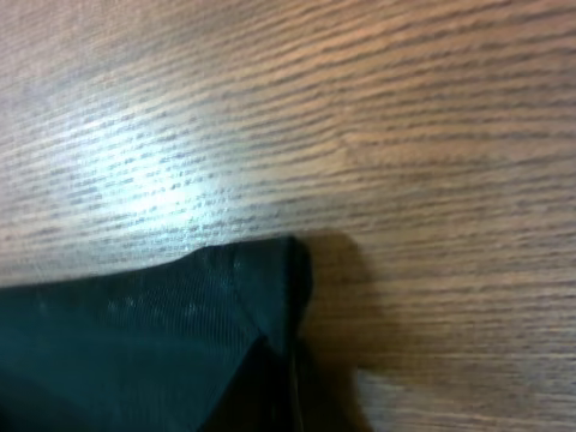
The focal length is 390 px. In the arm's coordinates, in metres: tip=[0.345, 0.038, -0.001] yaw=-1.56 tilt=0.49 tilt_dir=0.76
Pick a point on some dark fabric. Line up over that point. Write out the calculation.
Dark fabric: at (145, 349)
Where the gripper would land: (290, 340)
Gap right in the image ≈ -0.048 m
Gap up in the image ≈ -0.009 m
Image right, in the arm's axes = (cos(yaw), sin(yaw)) = (cos(-1.56), sin(-1.56)) = (0.011, -1.000)
Image up, in the arm's axes = (-sin(yaw), cos(yaw)) = (1.000, 0.011)
Move = gap right × image right + gap up × image up = -0.048 × (0.011, -1.000) + (-0.009) × (1.000, 0.011) = (-0.010, 0.048) m
Goal = tip + move = (0.345, 0.038) + (-0.010, 0.048) = (0.335, 0.086) m
Length of the move = √((-0.010)² + 0.048²) = 0.049 m
Already lined up (within 0.02 m)? 0.049 ≥ 0.02, so no
